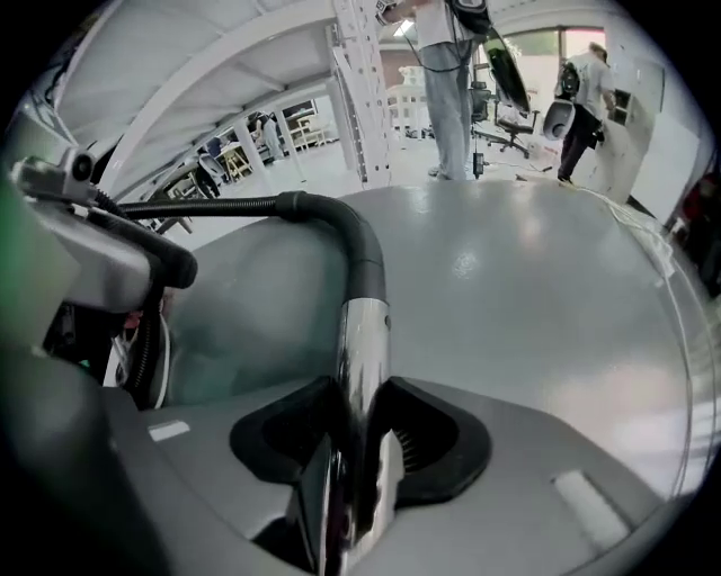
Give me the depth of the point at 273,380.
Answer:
Approx. 5.5 inches.
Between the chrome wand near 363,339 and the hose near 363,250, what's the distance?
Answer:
Approx. 2.8 inches.
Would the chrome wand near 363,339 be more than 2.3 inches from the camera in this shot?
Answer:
Yes.
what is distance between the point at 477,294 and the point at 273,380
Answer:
Approx. 8.3 inches.
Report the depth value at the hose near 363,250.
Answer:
Approx. 5.3 inches.
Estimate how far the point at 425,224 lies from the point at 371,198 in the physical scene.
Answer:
Approx. 4.9 inches.
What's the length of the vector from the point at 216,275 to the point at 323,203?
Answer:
Approx. 9.2 inches.
